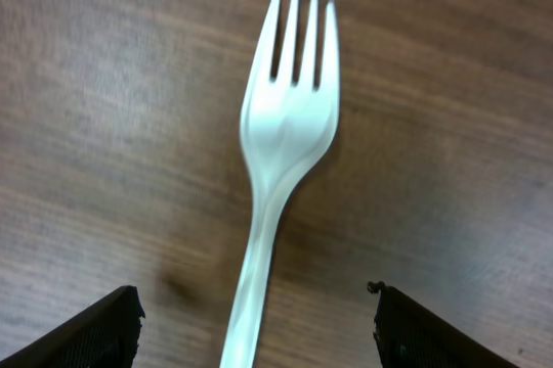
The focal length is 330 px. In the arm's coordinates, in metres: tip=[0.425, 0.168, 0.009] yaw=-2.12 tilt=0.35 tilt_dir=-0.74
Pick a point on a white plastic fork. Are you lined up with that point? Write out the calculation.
White plastic fork: pixel (288, 121)
Going straight down, the gripper lands at: (254, 277)
Offset right in the picture ≈ 0.010 m
Offset up in the picture ≈ 0.052 m
Picture right, in the arm's axes = (cos(yaw), sin(yaw)) = (cos(-2.12), sin(-2.12)) = (-0.522, -0.853)
Picture up, in the arm's axes = (-sin(yaw), cos(yaw)) = (0.853, -0.522)
Move = offset right × picture right + offset up × picture up = 0.010 × (-0.522, -0.853) + 0.052 × (0.853, -0.522) = (0.039, -0.036) m
New position = tip + move = (0.425, 0.168) + (0.039, -0.036) = (0.464, 0.132) m
Length of the move = √(0.039² + (-0.036)²) = 0.053 m
Lined up (within 0.02 m)? 0.053 ≥ 0.02, so no
